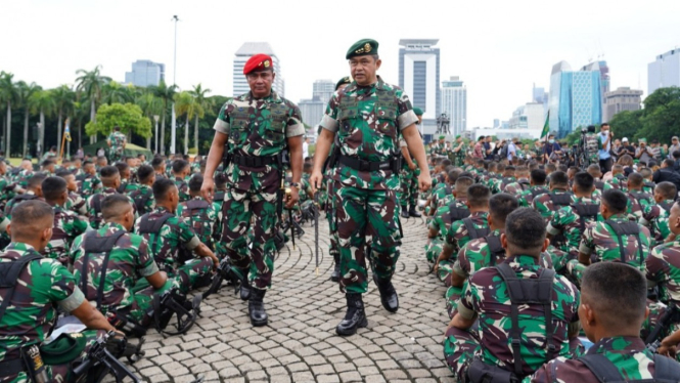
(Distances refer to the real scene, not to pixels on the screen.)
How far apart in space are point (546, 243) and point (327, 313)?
2547mm

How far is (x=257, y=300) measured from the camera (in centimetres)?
471

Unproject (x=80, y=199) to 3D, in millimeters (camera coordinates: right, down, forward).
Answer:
(-3890, 115, 7527)

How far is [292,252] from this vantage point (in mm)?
8367

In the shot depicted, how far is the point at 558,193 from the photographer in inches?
263

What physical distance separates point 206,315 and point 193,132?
69.0 meters

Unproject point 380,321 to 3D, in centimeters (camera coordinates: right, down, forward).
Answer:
(39, 122, 474)

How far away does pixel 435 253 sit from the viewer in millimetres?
6539

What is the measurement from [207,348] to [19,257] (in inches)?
65.6

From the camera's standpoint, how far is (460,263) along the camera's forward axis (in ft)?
12.3

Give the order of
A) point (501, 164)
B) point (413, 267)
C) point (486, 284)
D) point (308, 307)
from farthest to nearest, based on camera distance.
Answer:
point (501, 164) > point (413, 267) > point (308, 307) > point (486, 284)

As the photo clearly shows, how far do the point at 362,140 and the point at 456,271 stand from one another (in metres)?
1.38

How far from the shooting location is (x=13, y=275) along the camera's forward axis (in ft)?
9.36

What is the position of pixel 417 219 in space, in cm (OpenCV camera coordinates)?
(189, 68, 1222)

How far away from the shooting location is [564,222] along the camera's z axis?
5.64 metres

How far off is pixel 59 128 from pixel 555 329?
67840mm

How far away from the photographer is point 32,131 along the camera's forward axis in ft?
212

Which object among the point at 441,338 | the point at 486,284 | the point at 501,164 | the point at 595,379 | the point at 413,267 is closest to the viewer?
the point at 595,379

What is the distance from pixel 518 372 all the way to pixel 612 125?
75629 millimetres

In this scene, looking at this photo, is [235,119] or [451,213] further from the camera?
[451,213]

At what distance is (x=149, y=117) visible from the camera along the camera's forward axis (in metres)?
60.3

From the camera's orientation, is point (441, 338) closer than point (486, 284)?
No

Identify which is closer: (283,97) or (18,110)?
(283,97)
